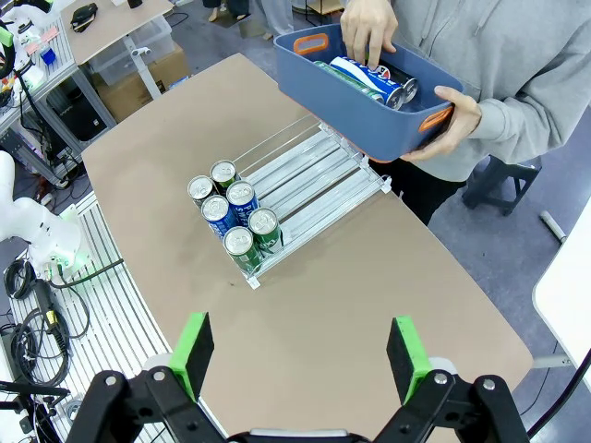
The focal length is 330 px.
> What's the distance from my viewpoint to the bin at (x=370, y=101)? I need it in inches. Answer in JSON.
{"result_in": 15.9}
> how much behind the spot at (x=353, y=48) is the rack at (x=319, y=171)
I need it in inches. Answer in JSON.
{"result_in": 10.5}
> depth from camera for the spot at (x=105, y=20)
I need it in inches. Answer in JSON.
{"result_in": 55.5}
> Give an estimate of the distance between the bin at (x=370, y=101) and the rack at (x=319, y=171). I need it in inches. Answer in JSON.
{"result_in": 14.2}
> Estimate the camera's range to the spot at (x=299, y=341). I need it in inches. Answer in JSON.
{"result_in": 24.6}
